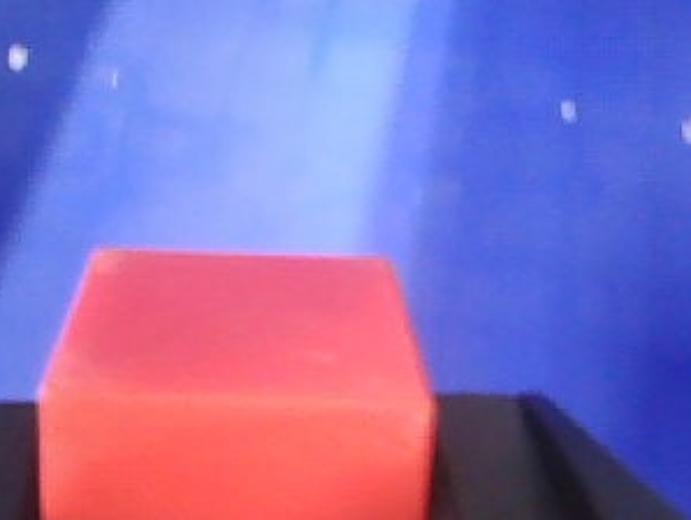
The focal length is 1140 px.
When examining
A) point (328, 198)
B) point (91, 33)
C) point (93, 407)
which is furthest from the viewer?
point (91, 33)

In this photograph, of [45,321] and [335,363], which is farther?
[45,321]

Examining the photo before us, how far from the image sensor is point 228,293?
0.12 metres

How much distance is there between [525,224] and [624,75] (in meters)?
0.08

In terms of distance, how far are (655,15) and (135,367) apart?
0.38 metres

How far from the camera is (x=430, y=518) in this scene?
104mm

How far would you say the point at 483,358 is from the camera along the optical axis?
358mm

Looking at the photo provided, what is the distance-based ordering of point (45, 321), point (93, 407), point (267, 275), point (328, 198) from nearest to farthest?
point (93, 407)
point (267, 275)
point (45, 321)
point (328, 198)

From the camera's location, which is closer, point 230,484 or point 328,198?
point 230,484

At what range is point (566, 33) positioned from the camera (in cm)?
43.2

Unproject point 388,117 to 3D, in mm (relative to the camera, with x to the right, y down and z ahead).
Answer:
(15, -51, 408)

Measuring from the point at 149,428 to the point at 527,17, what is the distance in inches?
14.33

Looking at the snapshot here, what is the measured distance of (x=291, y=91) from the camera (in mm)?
411

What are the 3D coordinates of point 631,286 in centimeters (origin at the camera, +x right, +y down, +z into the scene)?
(8.9, 0.8, 37.5)

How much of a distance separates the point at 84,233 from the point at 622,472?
0.30m

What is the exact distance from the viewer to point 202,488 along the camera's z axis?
3.97 inches

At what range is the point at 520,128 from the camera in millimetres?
407

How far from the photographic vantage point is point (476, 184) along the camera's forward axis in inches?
15.49

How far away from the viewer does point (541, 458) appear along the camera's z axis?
10.3 cm

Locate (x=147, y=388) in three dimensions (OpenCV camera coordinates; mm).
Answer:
(-17, 11, 97)

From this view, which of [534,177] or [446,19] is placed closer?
[534,177]

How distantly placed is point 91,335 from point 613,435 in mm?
265

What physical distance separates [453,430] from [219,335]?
0.02 m
